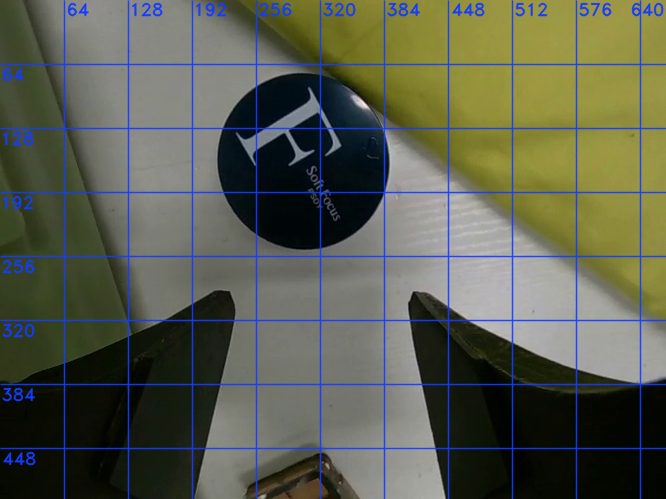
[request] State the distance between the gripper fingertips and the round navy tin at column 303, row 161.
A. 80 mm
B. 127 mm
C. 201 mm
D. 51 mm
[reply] D.
